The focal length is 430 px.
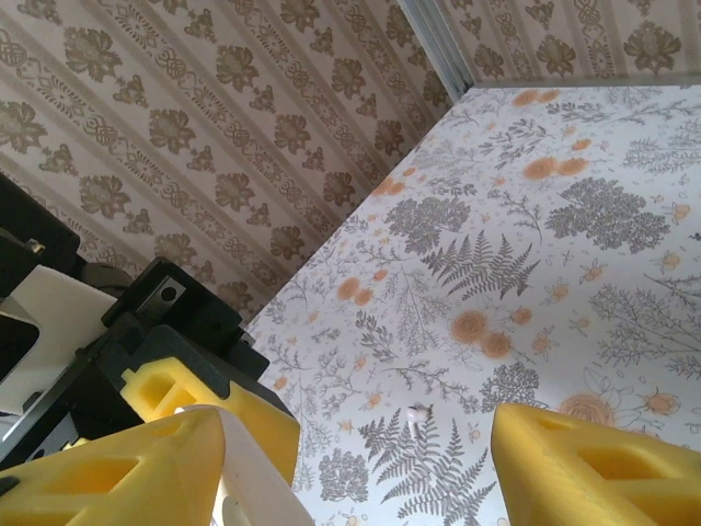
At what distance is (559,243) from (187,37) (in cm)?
58.2

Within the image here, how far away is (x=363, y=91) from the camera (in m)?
0.775

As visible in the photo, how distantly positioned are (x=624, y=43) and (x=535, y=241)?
314mm

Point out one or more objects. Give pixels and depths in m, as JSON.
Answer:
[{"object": "case lid", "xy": [257, 477], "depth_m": 0.096}]

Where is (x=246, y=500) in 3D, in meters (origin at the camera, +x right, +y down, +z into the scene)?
(-0.022, 0.049, 0.087)

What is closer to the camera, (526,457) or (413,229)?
(526,457)

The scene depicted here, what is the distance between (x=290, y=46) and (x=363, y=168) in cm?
24.8

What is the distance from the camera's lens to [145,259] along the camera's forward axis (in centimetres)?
69.5

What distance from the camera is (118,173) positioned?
0.638 meters

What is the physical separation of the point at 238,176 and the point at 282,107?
0.138 meters

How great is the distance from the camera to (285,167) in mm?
755

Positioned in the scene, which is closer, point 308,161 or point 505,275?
point 505,275

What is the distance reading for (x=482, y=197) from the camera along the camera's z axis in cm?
58.0

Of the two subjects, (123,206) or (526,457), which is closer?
(526,457)

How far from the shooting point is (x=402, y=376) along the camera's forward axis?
474 millimetres

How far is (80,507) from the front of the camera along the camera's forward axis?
0.188 feet

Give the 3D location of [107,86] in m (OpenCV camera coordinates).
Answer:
(-0.347, -0.249, 0.597)

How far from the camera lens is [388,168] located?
0.852 m
